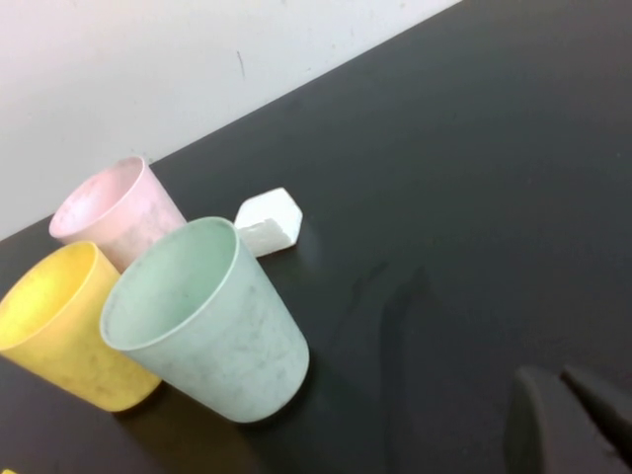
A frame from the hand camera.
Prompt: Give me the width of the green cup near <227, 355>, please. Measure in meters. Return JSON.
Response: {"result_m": 0.068}

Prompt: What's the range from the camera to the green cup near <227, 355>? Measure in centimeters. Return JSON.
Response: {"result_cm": 26.6}

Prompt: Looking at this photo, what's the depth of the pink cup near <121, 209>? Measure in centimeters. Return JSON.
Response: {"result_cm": 37.9}

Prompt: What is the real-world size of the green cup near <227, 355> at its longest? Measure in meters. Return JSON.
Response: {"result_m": 0.104}

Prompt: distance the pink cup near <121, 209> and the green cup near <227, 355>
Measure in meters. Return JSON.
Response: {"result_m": 0.157}

